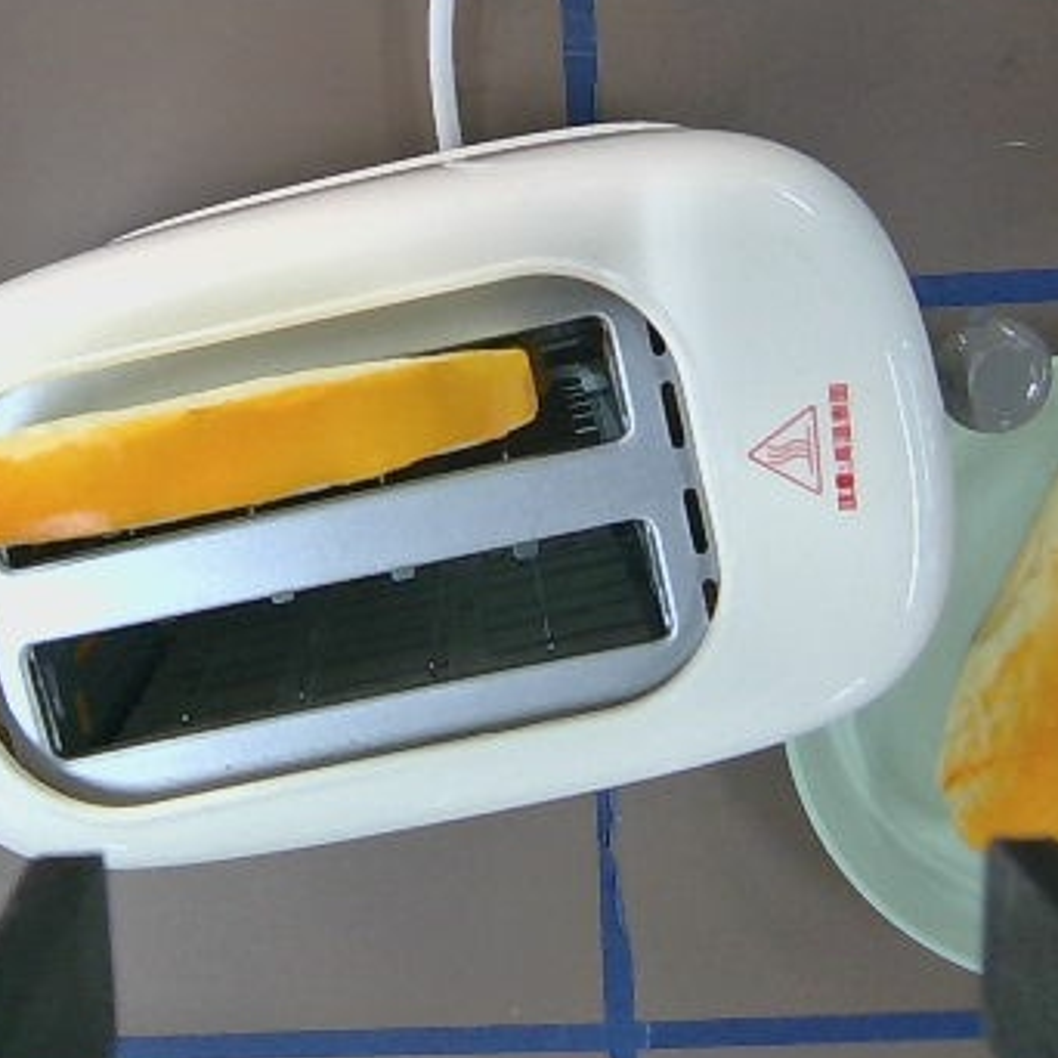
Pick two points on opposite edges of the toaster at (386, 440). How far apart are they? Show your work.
True size ≈ 13.3 cm
Edges: (329, 181), (470, 815)
Apparent size = √((470 − 329)² + (815 − 181)²) = 649 px
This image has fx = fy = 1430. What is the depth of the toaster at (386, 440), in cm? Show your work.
Distance from the camera = focal length × true size / apparent size = 1430 × 13.3 / 649 = 29.3 cm
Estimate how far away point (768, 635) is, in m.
0.284
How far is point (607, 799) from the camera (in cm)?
45.8
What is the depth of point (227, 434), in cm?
20.9
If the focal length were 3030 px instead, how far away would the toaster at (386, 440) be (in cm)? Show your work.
Distance from the camera = focal length × true size / apparent size = 3030 × 13.3 / 649 = 62.1 cm
